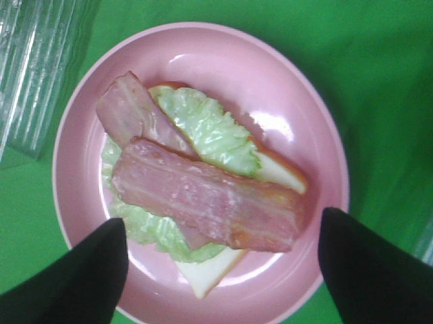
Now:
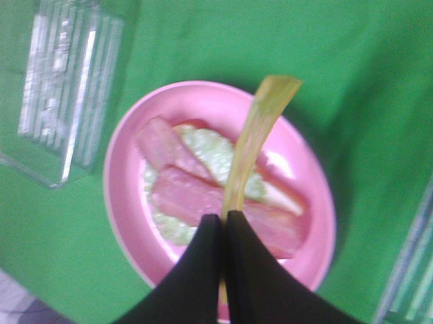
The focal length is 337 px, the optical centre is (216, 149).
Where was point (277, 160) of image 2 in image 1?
[275, 127]
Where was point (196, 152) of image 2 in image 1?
[175, 119]
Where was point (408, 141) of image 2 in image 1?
out of view
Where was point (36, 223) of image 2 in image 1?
out of view
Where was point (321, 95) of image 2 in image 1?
[329, 44]
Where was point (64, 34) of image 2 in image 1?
out of view
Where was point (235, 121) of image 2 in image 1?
[222, 81]
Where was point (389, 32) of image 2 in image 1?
out of view
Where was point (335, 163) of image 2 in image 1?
[348, 128]
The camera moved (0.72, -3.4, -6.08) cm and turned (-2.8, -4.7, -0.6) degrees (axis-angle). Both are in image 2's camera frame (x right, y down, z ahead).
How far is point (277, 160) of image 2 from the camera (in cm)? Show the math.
In image 1: (275, 127)
Lens distortion: small
Without the rotation = (275, 127) rotated by (2.8, 4.7, 0.6) degrees = (305, 111)
Disparity in y = 111 - 160 = -49 px
Pixels from centre = 111 - 149 = -38 px
Depth = (focal length · move down - pixels from centre · move ahead) / disparity = (337 · (-3.4) - (-38) · (-6.08)) / (-49) = (-1145.8 - 231.04) / (-49) = -1376.84 / (-49) = 28.1 cm
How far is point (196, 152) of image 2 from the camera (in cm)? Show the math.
In image 1: (175, 119)
Lens distortion: small
Without the rotation = (175, 119) rotated by (2.8, 4.7, 0.6) degrees = (203, 102)
Disparity in y = 102 - 152 = -50 px
Pixels from centre = 102 - 149 = -47 px
Depth = (focal length · move down - pixels from centre · move ahead) / disparity = (337 · (-3.4) - (-47) · (-6.08)) / (-50) = (-1145.8 - 285.76) / (-50) = -1431.56 / (-50) = 28.6 cm
